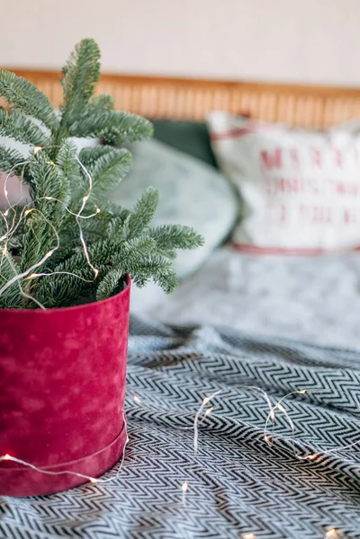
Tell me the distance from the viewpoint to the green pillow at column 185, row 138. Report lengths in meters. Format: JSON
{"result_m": 2.85}
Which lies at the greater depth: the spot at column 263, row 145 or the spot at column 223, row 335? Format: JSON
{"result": "spot at column 263, row 145"}
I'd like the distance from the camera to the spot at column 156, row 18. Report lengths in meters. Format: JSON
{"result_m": 3.05}
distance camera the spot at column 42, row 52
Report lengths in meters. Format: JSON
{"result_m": 3.08}
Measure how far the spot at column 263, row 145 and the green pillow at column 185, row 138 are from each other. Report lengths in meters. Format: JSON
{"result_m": 0.27}
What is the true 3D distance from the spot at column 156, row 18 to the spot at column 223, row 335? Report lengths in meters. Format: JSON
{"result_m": 1.47}
